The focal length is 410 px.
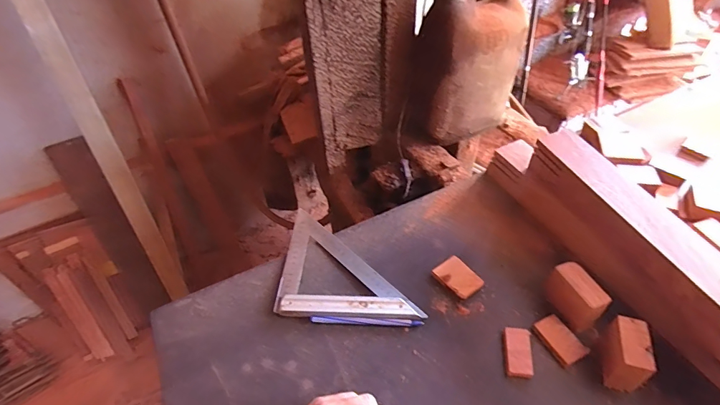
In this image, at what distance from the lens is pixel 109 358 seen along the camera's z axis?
1.294m

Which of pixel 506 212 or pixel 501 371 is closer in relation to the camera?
pixel 501 371

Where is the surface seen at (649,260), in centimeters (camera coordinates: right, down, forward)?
(31.7, 6.4, 44.7)

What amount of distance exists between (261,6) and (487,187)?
3.003 ft

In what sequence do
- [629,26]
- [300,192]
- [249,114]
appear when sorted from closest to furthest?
[249,114]
[300,192]
[629,26]

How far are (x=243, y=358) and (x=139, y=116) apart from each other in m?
0.979

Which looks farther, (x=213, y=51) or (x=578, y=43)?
(x=578, y=43)

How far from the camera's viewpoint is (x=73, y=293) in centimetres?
118.6

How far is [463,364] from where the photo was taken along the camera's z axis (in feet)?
1.538

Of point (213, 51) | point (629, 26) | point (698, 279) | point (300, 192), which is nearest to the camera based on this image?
point (698, 279)

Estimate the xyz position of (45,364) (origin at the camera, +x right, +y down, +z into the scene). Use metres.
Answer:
(-0.956, 0.494, 1.230)

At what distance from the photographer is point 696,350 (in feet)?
1.364

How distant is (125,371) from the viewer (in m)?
1.266

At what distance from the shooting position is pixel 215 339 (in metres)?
0.494

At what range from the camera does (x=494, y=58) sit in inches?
27.78

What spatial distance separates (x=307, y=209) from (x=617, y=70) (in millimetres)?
1353

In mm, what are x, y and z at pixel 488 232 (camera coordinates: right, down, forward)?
(189, 44, 598)

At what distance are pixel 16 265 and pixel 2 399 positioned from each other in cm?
39.1

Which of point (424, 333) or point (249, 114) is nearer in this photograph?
point (424, 333)

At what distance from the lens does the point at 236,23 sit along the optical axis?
1190 millimetres

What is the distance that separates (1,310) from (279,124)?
103.7 centimetres

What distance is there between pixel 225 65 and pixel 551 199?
3.345ft

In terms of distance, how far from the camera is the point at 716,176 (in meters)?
0.654
